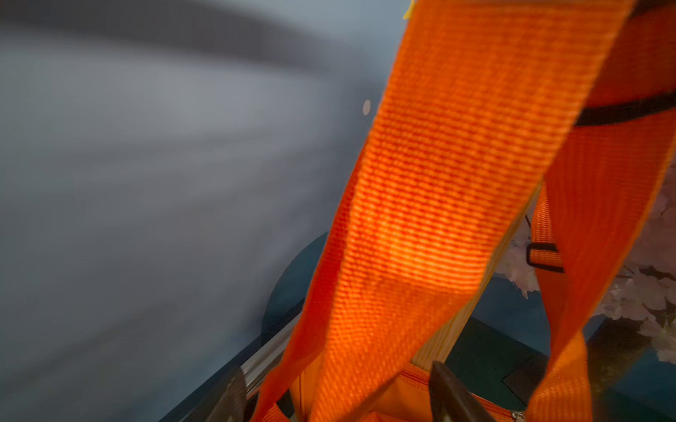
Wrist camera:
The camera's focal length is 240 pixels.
Distance from camera to the spot at (148, 50): does it exceed 35 centimeters?
a: No
b: Yes
Answer:
a: No
Say the depth of the spot at (79, 14).
a: 14.4 centimeters
b: 10.1 centimeters
Answer:
a: 14.4 centimeters
Can you see whether the spot at (132, 86) or the spot at (127, 390) is farther from the camera?
a: the spot at (127, 390)
b: the spot at (132, 86)
Answer:
a: the spot at (127, 390)
